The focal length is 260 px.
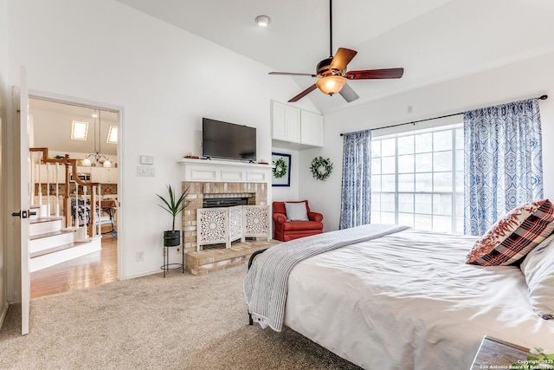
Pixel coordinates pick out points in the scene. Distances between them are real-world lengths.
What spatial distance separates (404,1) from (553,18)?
5.38 ft

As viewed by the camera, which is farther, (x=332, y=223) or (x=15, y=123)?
(x=332, y=223)

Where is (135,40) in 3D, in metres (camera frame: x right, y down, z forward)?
(-1.83, -1.87, 3.36)

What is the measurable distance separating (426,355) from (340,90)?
2399 mm

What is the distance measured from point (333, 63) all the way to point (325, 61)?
0.30ft

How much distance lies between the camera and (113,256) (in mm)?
4312

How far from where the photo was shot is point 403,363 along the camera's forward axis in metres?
1.15

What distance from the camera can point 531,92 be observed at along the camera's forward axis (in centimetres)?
330

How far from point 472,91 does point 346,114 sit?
6.87 ft

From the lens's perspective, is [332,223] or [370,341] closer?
[370,341]

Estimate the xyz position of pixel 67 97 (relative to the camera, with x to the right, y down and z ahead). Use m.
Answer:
(-2.33, -0.97, 2.88)

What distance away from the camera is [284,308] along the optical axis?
168 centimetres

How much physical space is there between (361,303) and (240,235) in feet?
10.4

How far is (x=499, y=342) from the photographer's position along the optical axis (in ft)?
2.44

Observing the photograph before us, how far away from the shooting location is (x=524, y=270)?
1.46 m

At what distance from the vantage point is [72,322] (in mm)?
2207

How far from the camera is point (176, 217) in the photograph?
3709 millimetres

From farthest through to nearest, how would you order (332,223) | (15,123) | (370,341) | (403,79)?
1. (332,223)
2. (403,79)
3. (15,123)
4. (370,341)

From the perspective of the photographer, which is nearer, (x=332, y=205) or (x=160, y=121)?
(x=160, y=121)

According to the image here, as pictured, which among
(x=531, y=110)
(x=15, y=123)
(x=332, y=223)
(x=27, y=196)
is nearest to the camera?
(x=27, y=196)

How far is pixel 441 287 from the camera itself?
1.34 m

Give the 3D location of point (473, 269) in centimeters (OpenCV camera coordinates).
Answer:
(120, 52, 159)

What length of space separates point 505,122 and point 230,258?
4.15 m
